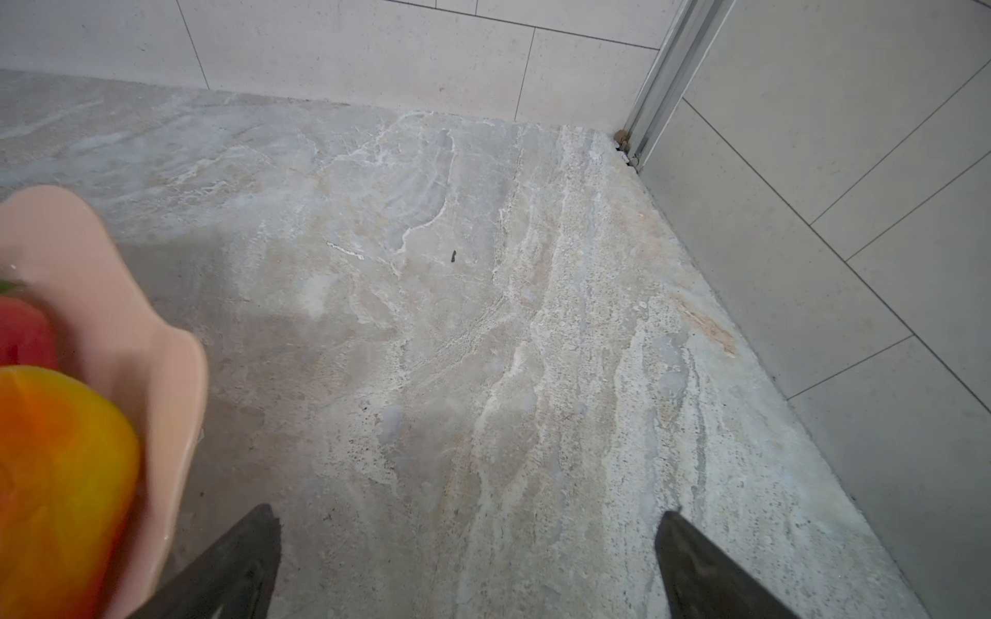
> You're trying to reach the fruit bowl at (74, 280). Move left or right?
Left
> From the gripper's perspective, how far above or below its aim is the fruit bowl?
Up: 1.7 inches
> What advance is still needed to bring the fingertips level with the fruit bowl?
2.3 inches
